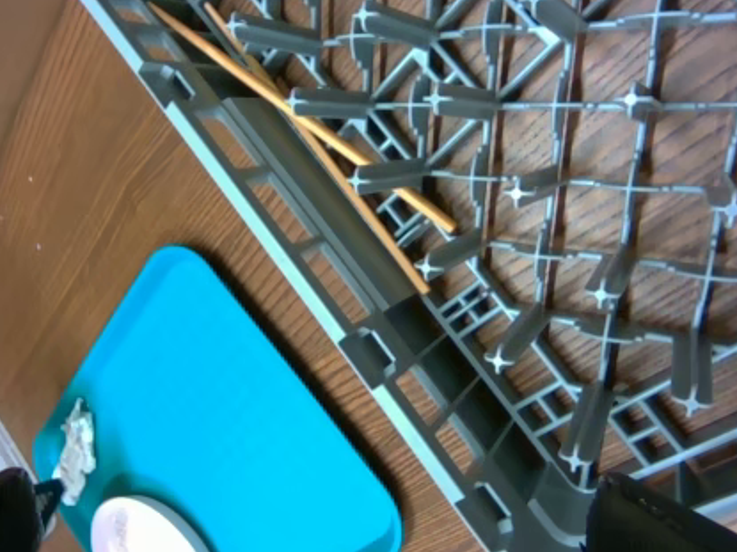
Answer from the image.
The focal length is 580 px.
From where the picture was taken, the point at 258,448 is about 47.6 centimeters away.
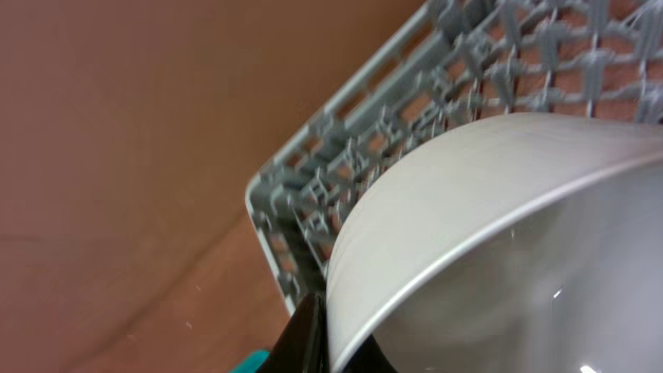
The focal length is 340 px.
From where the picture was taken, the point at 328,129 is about 44.5 centimeters away.
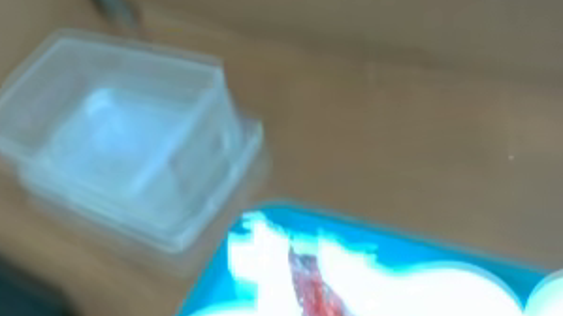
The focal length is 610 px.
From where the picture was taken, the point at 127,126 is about 83.5 centimeters away.
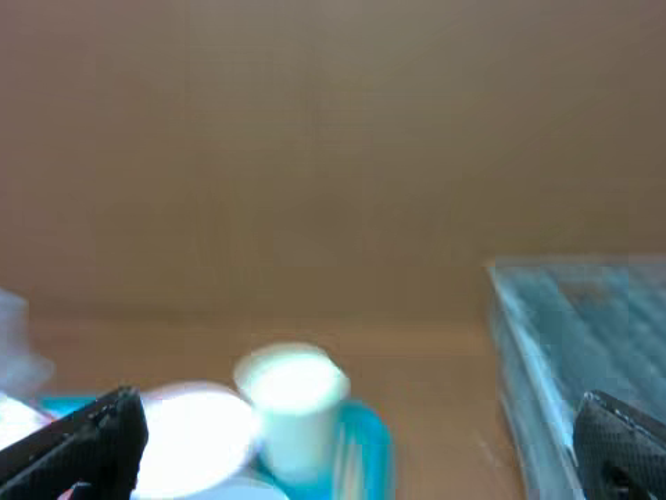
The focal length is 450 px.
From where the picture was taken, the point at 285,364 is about 39.0 centimeters away.
